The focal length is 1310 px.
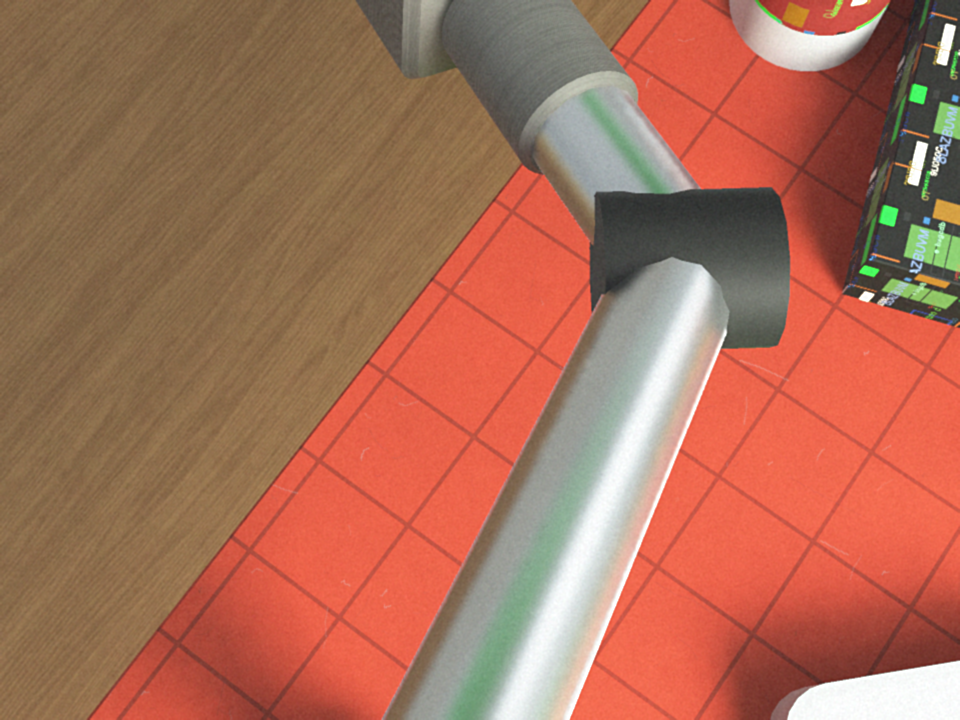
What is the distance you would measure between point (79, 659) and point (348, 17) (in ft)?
2.74

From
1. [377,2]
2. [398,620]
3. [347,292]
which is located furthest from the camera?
[347,292]

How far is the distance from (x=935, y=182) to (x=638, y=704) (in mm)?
314

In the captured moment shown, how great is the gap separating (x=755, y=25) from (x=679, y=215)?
37.7cm

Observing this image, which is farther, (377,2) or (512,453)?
(512,453)

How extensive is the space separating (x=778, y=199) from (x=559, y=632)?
17.5cm

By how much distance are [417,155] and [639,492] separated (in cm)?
127.3

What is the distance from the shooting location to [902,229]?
0.68 m

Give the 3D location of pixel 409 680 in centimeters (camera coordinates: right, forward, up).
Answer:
(-1.7, 31.7, -7.8)

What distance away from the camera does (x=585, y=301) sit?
731 mm

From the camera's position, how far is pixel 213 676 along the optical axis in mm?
673

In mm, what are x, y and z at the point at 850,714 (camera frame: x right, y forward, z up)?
(188, 665, -180)

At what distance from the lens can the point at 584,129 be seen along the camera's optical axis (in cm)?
45.0

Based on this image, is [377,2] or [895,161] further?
[895,161]

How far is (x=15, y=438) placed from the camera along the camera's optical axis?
1.50 metres

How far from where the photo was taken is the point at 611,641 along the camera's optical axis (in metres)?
0.68

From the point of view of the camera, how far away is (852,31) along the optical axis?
2.409 ft

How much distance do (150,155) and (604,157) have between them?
1247 millimetres

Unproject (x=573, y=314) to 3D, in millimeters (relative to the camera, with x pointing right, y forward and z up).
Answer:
(52, 729, 25)

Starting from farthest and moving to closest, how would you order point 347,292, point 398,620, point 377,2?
point 347,292 > point 398,620 > point 377,2

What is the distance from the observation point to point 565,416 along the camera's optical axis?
0.37 metres

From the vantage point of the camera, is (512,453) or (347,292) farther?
(347,292)

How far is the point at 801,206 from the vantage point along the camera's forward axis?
0.75m
